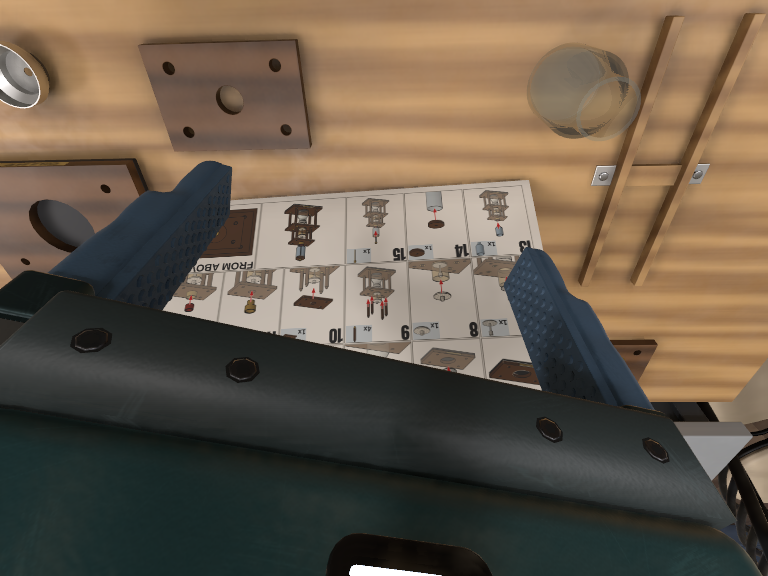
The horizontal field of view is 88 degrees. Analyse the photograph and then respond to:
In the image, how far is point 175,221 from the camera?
0.103 metres

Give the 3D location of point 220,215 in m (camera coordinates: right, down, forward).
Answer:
(-0.056, -0.025, 0.136)

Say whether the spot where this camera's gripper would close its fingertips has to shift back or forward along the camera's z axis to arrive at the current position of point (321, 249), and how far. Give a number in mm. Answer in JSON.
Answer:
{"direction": "forward", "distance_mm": 288}

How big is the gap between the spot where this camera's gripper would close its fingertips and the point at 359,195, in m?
0.324

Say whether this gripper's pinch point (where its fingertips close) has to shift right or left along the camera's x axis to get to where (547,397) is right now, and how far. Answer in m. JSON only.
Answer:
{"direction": "right", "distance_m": 0.031}

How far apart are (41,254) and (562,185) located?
648 mm

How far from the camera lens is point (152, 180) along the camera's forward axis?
1.532 ft

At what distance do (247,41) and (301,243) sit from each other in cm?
19.8

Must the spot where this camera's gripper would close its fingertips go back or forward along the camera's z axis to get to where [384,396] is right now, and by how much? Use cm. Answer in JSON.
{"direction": "back", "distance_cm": 8.9}

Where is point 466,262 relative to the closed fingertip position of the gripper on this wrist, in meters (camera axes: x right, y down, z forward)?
(0.088, -0.005, 0.268)

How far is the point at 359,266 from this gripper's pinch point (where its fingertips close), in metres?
0.277

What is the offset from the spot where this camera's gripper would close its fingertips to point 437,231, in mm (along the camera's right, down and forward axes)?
(60, -40, 285)

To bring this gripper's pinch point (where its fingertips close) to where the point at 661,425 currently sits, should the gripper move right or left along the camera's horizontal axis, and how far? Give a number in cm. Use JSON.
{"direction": "right", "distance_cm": 5.4}

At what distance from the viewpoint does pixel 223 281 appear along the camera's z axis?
0.433 m

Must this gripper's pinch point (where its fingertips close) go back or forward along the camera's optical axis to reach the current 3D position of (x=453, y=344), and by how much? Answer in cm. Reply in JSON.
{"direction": "forward", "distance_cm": 23.5}

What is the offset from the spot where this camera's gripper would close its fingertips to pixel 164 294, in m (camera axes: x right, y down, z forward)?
(-0.056, 0.023, -0.048)

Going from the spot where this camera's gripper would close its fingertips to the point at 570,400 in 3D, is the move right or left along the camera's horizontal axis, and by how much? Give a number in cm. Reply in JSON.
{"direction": "right", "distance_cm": 3.6}

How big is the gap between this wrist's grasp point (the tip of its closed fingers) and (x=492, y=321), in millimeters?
270

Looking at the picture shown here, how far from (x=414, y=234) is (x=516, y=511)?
1.294 feet

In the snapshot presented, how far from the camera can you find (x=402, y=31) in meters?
0.373
